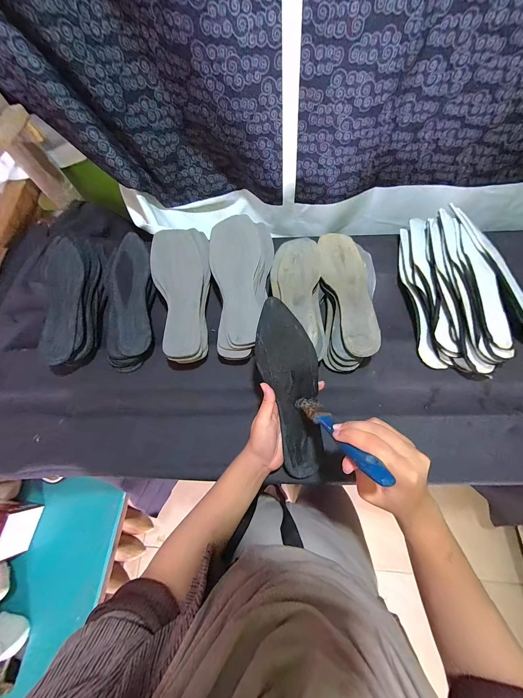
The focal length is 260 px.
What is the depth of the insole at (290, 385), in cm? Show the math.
Opposite edges: (268, 297), (317, 473)
Actual size parallel to the image plane ≈ 25.2 cm
Size in the image = √((317 − 268)² + (473 − 297)²) = 183 px
Distance from the camera = focal length × actual size ÷ size in the image = 260 × 25.2 ÷ 183 = 35.8 cm
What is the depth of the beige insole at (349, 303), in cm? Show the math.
Opposite edges: (339, 233), (358, 358)
Actual size parallel to the image plane ≈ 21.7 cm
Size in the image = √((358 − 339)² + (358 − 233)²) = 126 px
Distance from the camera = focal length × actual size ÷ size in the image = 260 × 21.7 ÷ 126 = 44.8 cm
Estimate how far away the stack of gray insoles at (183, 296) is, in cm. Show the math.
Opposite edges: (176, 229), (185, 364)
Actual size parallel to the image plane ≈ 24.0 cm
Size in the image = √((185 − 176)² + (364 − 229)²) = 135 px
Distance from the camera = focal length × actual size ÷ size in the image = 260 × 24.0 ÷ 135 = 46.2 cm
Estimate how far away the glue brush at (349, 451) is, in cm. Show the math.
Opposite edges: (300, 399), (391, 486)
Actual size parallel to the image plane ≈ 13.8 cm
Size in the image = √((391 − 300)² + (486 − 399)²) = 126 px
Distance from the camera = focal length × actual size ÷ size in the image = 260 × 13.8 ÷ 126 = 28.5 cm
